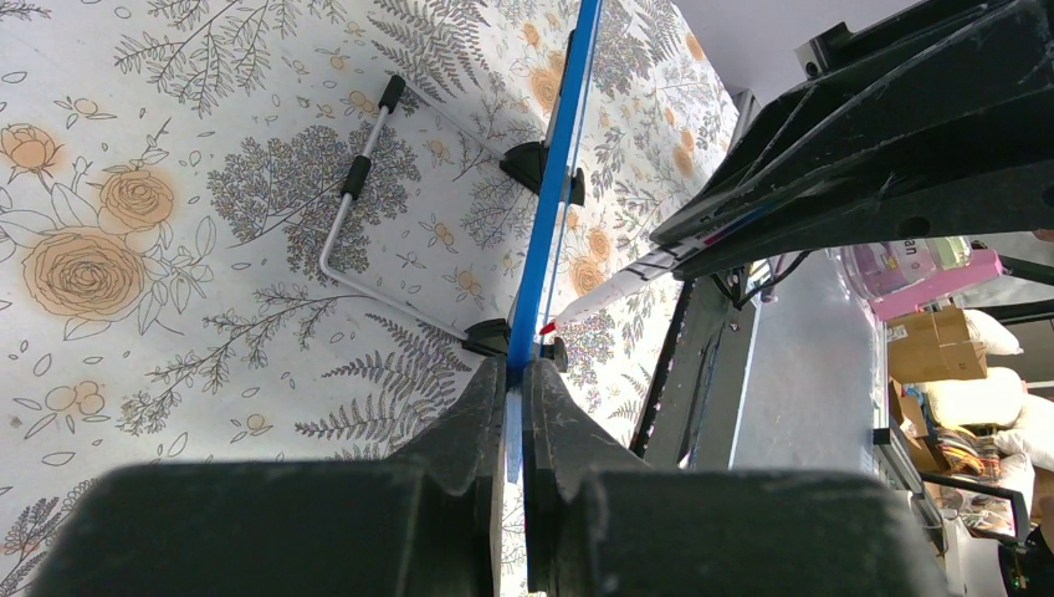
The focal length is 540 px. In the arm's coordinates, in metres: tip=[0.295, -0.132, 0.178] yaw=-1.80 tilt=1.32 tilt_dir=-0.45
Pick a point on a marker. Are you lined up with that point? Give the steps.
Marker: at (660, 261)
Spot straight below the gripper: (306, 431)
Offset right in the image ≈ 0.064 m
Offset up in the image ≈ 0.052 m
Image right, in the arm's axes = (cos(yaw), sin(yaw)) = (cos(-1.80), sin(-1.80)) = (-0.227, -0.974)
Image up, in the arm's axes = (-sin(yaw), cos(yaw)) = (0.974, -0.227)
Move = offset right × image right + offset up × image up = 0.064 × (-0.227, -0.974) + 0.052 × (0.974, -0.227) = (0.036, -0.074) m
New position = tip + move = (0.295, -0.132) + (0.036, -0.074) = (0.331, -0.206) m
Length of the move = √(0.036² + (-0.074)²) = 0.082 m
Lined up (within 0.02 m)? 0.082 ≥ 0.02, so no
